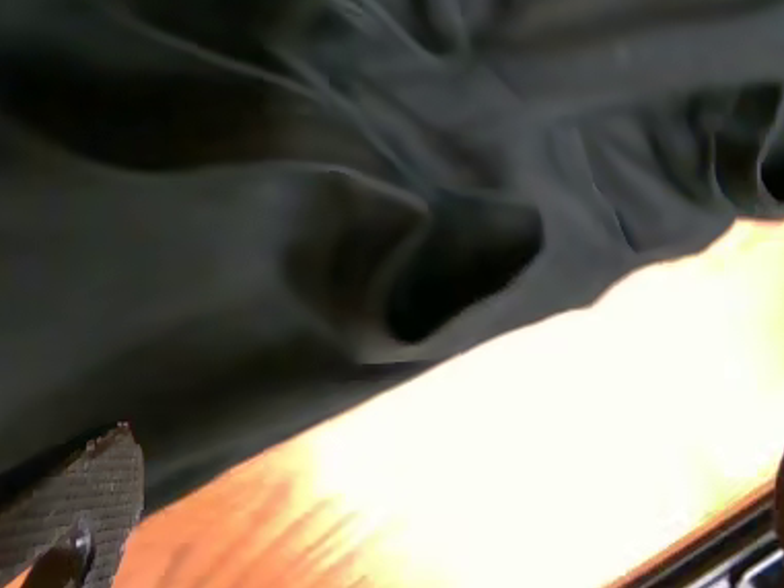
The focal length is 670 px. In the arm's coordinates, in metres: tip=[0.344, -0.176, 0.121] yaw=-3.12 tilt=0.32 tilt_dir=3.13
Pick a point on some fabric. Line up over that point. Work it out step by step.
Fabric: pixel (266, 116)
Going straight down, the gripper lands at: (339, 174)
Gap right in the picture ~ -0.018 m
Gap up in the picture ~ 0.018 m
Picture right, in the arm's axes = (cos(yaw), sin(yaw)) = (cos(-3.12), sin(-3.12)) = (-1.000, -0.022)
Picture up, in the arm's axes = (-sin(yaw), cos(yaw)) = (0.022, -1.000)
Move = gap right * picture right + gap up * picture up = -0.018 * (-1.000, -0.022) + 0.018 * (0.022, -1.000) = (0.018, -0.018) m
Goal = tip + move = (0.344, -0.176) + (0.018, -0.018) = (0.362, -0.194) m
Length of the move = sqrt(0.018**2 + (-0.018)**2) = 0.025 m
Lined up before the move (within 0.02 m)? 0.025 >= 0.02, so no
